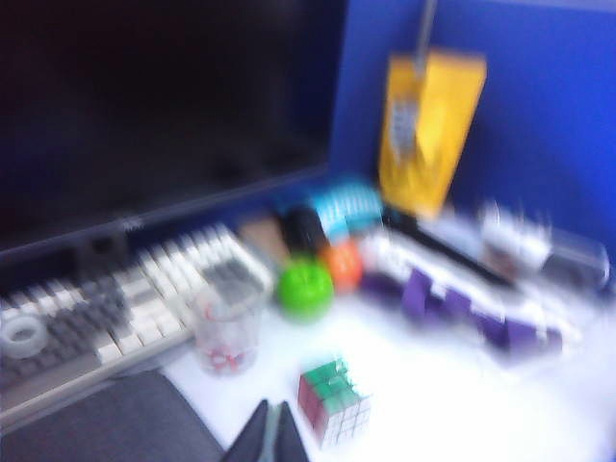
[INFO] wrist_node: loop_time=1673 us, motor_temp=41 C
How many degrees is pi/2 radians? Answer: 90 degrees
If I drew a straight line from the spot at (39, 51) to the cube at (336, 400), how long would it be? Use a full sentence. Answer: The real-world distance between the spot at (39, 51) and the cube at (336, 400) is approximately 40.4cm.
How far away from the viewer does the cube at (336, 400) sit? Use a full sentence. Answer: The cube at (336, 400) is at a depth of 43.5cm.
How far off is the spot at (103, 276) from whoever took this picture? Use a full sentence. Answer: The camera depth at the spot at (103, 276) is 56.6cm.
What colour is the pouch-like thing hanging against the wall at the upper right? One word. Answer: Yellow
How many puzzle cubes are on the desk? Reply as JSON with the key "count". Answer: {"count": 1}
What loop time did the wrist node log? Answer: The wrist node logged a loop time of 1673 us.
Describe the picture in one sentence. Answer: A blurry view of a white desk with a keyboard, a dark monitor, a puzzle cube, a clear cup and assorted small objects, with a blue wall behind and dark gripper tips at the bottom edge.
